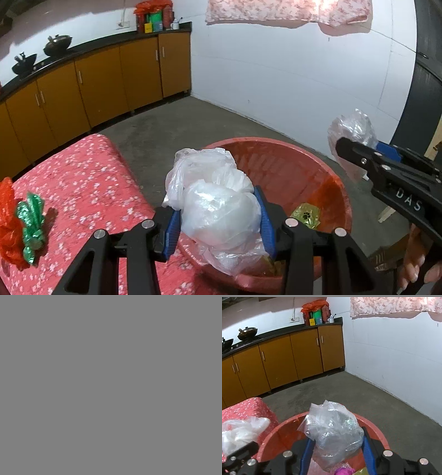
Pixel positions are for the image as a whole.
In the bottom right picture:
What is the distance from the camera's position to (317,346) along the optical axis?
5.411ft

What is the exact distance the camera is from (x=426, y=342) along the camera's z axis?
710 millimetres

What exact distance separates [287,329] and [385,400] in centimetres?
182.2

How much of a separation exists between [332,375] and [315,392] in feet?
1.725

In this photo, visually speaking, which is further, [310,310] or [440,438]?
[310,310]

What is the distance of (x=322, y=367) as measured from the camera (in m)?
1.811

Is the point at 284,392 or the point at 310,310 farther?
the point at 310,310

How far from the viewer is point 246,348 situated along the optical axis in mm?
1236

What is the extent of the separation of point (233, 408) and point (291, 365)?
1248mm

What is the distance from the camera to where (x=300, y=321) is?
1.910 metres

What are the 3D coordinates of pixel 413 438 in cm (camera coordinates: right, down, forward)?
(58.7, 36.8, 69.9)

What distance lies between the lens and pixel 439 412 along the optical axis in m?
0.723

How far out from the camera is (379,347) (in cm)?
120.1

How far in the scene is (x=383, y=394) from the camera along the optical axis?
4.201 feet

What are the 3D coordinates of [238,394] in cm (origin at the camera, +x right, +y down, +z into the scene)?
(-127.8, 7.5, 135.5)

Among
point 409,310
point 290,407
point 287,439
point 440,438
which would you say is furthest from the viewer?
point 290,407

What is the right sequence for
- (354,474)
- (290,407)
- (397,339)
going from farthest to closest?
1. (290,407)
2. (397,339)
3. (354,474)

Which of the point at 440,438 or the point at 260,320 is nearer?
the point at 440,438

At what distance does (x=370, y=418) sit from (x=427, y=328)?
34.50 inches

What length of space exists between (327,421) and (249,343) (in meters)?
1.617

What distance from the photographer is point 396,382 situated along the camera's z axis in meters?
1.133

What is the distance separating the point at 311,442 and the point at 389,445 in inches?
32.12

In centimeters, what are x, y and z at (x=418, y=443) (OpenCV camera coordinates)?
(60.8, 38.9, 65.1)
